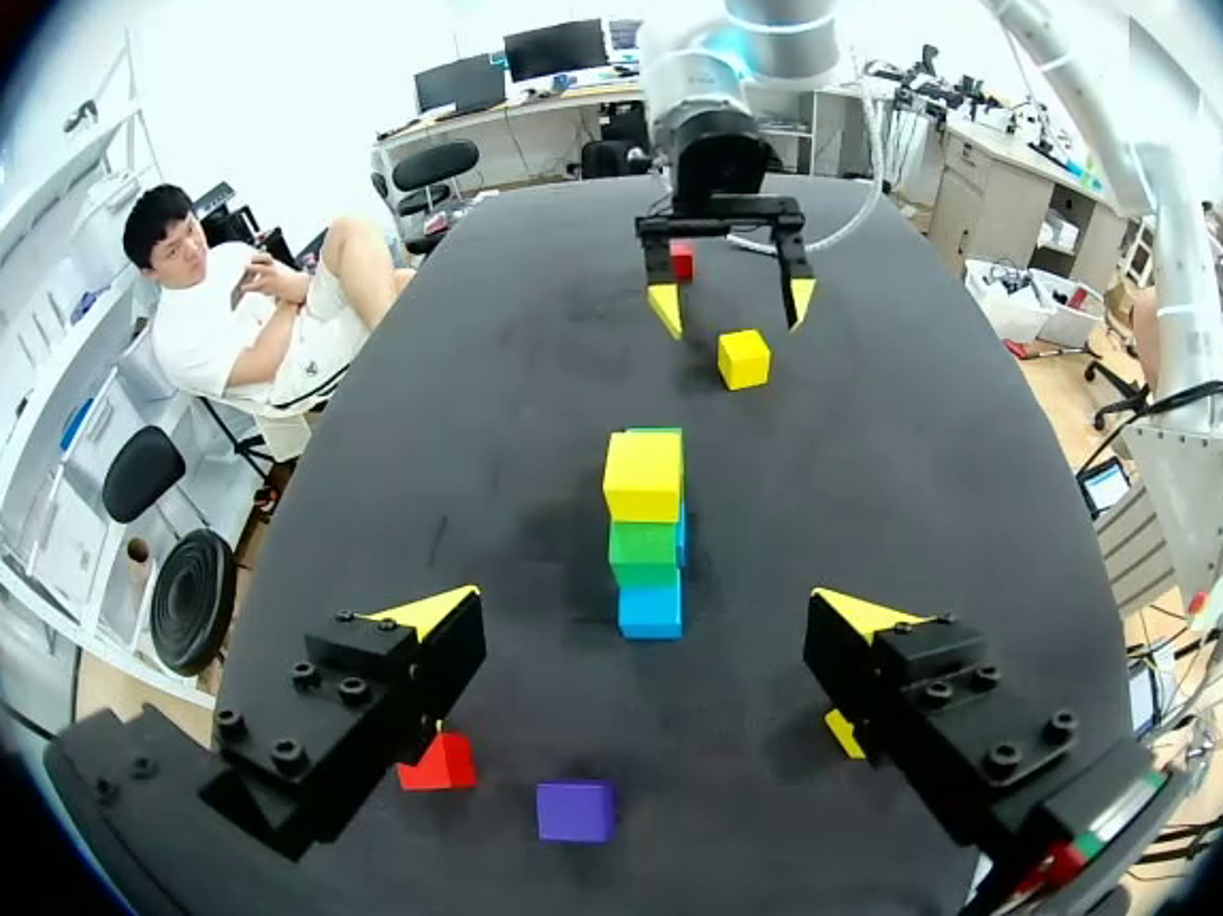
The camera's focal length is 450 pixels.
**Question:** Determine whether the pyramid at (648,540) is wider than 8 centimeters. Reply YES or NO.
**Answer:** NO

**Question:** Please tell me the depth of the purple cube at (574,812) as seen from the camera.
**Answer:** 14.4 centimeters

